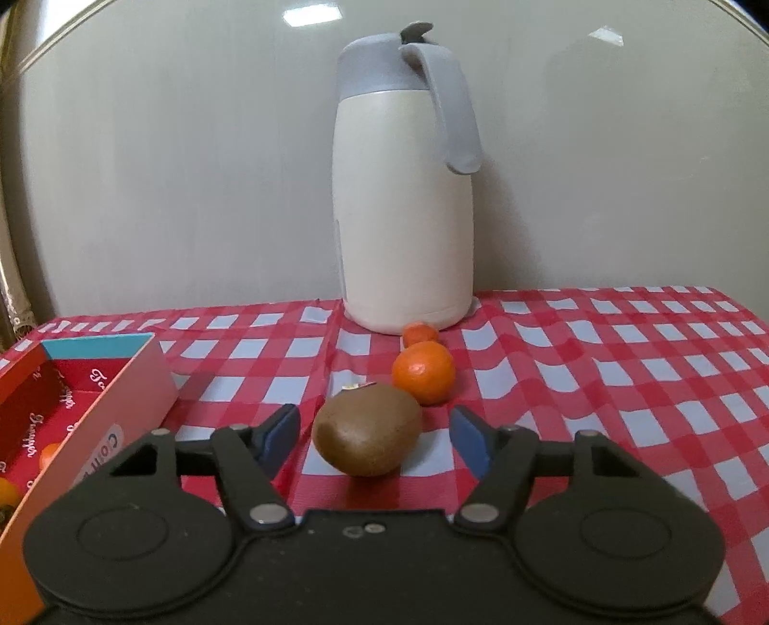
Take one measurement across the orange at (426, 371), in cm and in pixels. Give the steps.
True span: about 4.2 cm
Edges: (400, 352), (452, 390)
Span in pixels = sqrt((452 - 400)^2 + (390 - 352)^2) = 64 px
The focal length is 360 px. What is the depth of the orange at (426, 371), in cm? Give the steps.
Depth = focal length * true span / span in pixels = 360 * 4.2 / 64 = 23.6 cm
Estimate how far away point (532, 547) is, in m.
0.045
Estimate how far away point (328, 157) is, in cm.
38.5
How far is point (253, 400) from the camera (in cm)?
25.3
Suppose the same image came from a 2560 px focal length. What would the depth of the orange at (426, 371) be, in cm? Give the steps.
Depth = focal length * true span / span in pixels = 2560 * 4.2 / 64 = 168.0 cm
